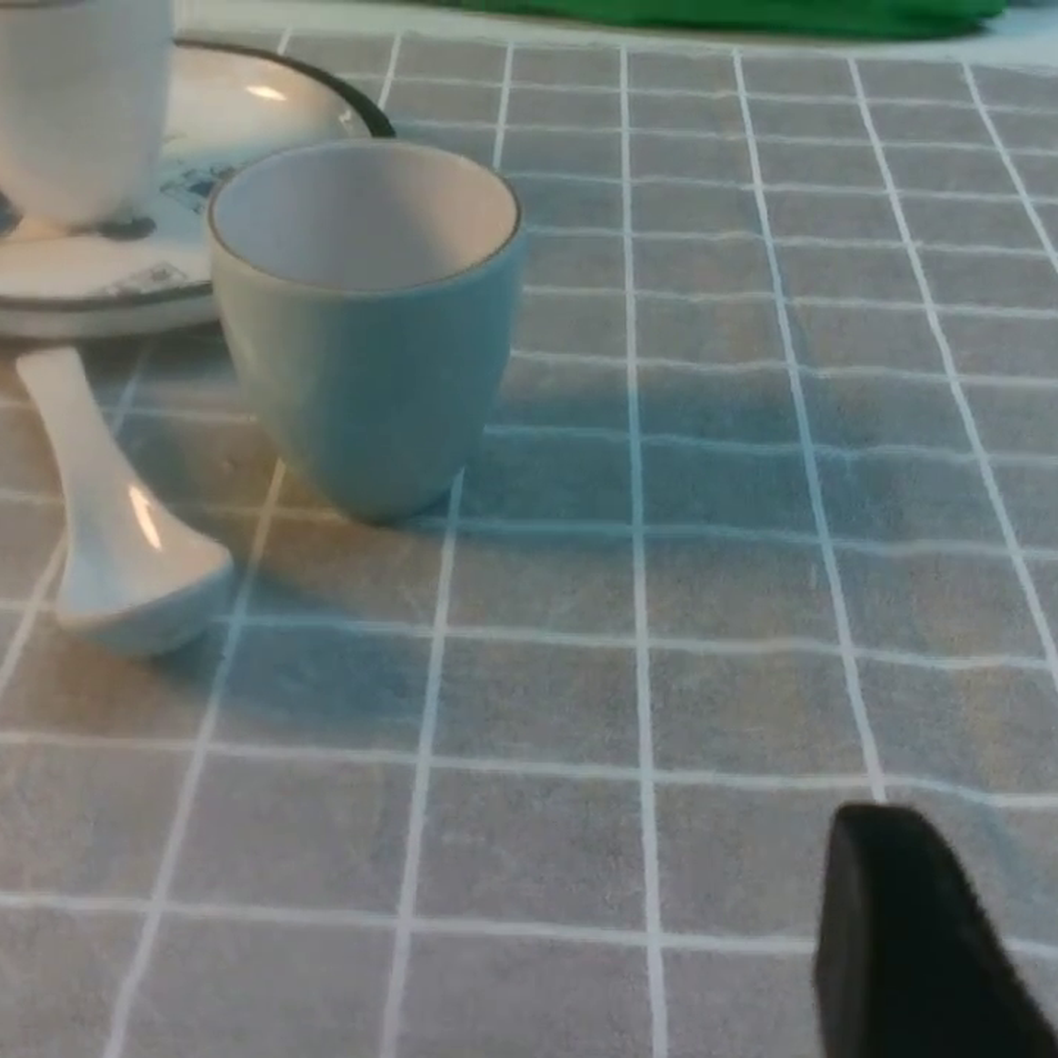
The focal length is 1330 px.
Input: If the image were mistakenly rotated a full 360 degrees, which side of centre would the cup land on, right or left?
Options: left | right
Output: left
Input: If the gripper is at the image centre, which way, left or right, must it move in the image to reach the cup?
Options: left | right
Output: left
